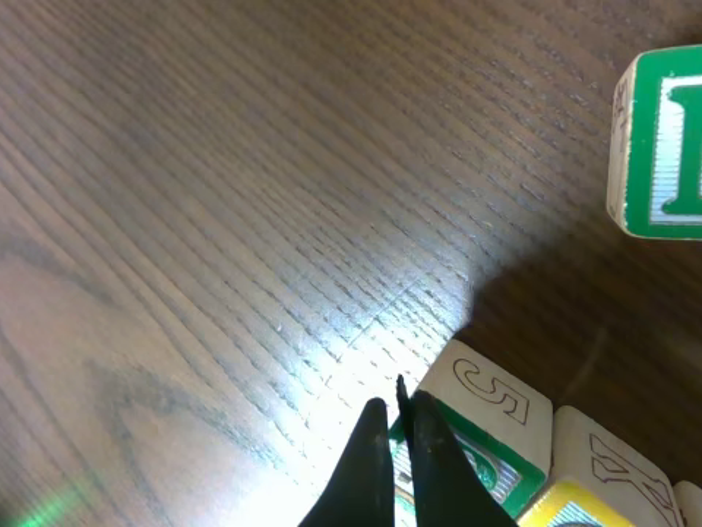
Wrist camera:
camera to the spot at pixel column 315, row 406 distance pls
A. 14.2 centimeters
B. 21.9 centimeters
A
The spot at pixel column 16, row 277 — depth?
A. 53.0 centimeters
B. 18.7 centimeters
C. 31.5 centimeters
B
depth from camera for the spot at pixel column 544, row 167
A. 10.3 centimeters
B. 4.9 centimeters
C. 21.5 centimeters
A
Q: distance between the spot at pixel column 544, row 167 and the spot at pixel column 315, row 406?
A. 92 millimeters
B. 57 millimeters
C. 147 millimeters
A
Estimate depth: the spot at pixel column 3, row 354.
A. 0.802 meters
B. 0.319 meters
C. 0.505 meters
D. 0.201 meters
D
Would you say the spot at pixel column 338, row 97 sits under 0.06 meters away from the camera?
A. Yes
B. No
B
